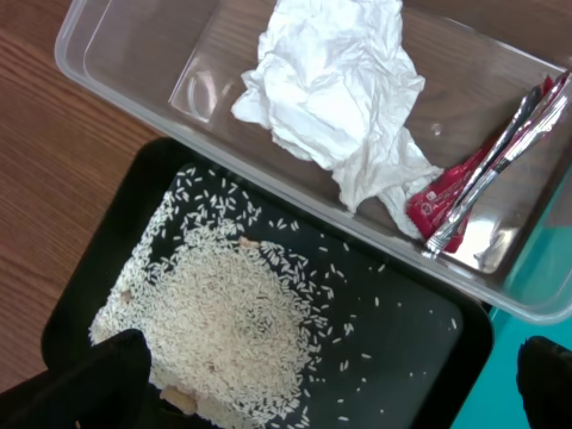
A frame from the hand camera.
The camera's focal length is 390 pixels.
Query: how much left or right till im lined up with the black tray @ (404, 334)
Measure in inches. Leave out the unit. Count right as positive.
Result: 2.0
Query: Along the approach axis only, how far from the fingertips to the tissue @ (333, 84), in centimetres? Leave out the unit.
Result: 21.1
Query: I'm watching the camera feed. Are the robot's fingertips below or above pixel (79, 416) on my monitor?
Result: above
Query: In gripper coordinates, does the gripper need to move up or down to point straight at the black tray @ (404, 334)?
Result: down
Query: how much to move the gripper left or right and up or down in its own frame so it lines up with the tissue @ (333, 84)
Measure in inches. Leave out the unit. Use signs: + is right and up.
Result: -0.1, 1.4
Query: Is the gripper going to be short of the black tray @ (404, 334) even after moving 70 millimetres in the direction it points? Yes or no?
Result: yes
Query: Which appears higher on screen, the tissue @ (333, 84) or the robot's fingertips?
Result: the tissue @ (333, 84)
